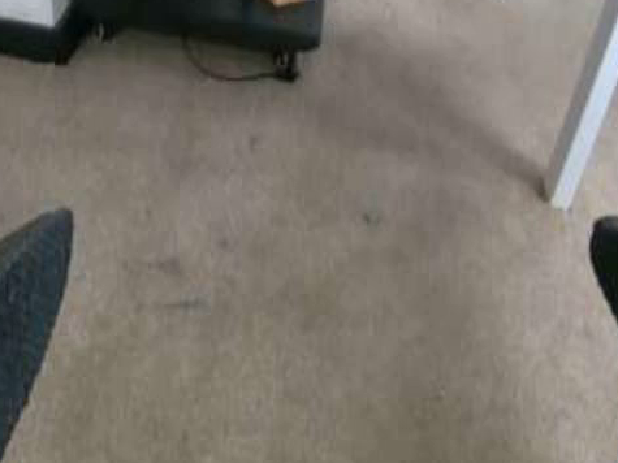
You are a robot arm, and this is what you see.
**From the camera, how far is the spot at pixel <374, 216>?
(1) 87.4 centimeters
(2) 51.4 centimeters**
(1) 87.4 centimeters

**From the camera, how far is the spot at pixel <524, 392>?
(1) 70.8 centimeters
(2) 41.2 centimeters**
(1) 70.8 centimeters

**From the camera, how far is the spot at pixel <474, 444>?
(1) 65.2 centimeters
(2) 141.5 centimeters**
(1) 65.2 centimeters

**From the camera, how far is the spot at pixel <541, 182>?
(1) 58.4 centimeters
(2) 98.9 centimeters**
(2) 98.9 centimeters

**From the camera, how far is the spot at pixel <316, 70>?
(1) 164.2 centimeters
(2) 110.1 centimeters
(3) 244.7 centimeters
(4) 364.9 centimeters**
(2) 110.1 centimeters

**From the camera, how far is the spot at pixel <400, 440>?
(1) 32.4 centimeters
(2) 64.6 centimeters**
(2) 64.6 centimeters

